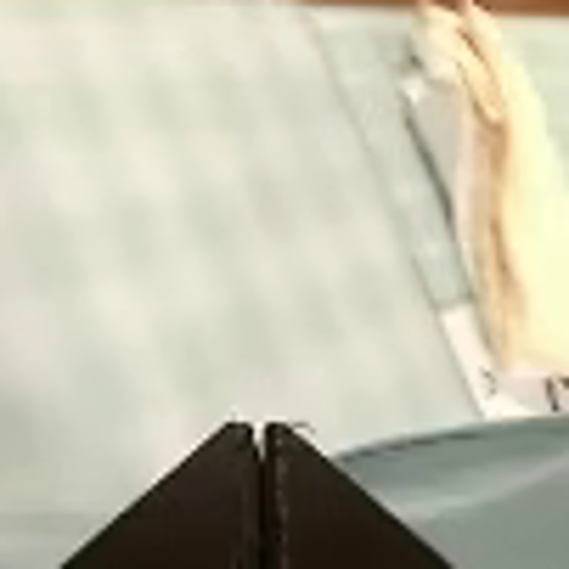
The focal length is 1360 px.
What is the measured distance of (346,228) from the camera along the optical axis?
3.155ft

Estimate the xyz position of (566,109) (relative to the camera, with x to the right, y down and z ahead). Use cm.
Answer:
(28.3, -17.6, 135.9)

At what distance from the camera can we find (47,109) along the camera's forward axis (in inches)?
29.25

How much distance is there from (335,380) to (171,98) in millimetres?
210

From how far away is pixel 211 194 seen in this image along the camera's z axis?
2.761ft

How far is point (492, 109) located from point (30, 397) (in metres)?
0.573

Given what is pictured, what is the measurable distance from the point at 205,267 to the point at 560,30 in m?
0.747

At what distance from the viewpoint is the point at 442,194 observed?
1.101 metres

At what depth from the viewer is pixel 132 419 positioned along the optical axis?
71.1 cm

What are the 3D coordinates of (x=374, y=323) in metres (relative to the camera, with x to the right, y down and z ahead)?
(0.063, 0.028, 0.948)

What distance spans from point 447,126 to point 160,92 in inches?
13.18

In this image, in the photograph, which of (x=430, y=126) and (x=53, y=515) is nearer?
(x=53, y=515)

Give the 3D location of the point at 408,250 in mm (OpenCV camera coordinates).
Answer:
(94, -26, 1026)

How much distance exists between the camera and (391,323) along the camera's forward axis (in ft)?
3.172

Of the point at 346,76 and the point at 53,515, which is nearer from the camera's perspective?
the point at 53,515

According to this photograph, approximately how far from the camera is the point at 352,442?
2.860 ft

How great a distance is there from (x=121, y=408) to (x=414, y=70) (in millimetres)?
515

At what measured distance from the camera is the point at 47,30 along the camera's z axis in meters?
0.767

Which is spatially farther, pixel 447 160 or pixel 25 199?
pixel 447 160

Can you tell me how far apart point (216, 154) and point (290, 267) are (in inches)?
3.51

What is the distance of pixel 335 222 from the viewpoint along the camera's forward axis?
3.122ft
